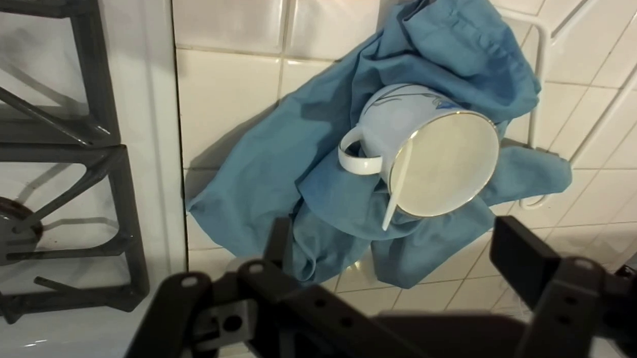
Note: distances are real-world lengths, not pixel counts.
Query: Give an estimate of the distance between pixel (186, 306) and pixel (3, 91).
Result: about 27.7 cm
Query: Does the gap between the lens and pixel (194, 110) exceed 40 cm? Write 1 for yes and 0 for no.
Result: 0
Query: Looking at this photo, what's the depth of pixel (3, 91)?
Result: about 27.3 cm
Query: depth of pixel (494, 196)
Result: about 43.8 cm
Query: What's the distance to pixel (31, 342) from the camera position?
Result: about 46.7 cm
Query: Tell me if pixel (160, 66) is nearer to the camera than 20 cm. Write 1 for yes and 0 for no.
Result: 0
